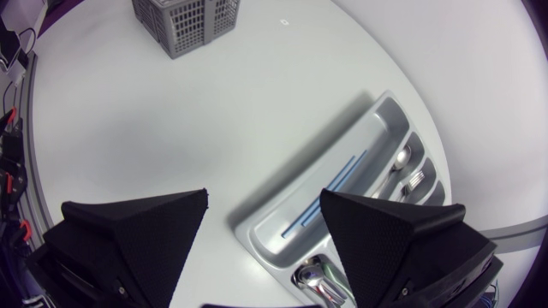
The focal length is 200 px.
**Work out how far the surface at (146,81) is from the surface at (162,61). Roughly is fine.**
That's roughly 2 inches.

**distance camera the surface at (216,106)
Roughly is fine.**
The depth is 11 inches.

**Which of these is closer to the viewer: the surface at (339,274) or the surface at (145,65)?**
The surface at (339,274), it seems.

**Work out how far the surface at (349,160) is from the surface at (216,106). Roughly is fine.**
It's about 9 inches.

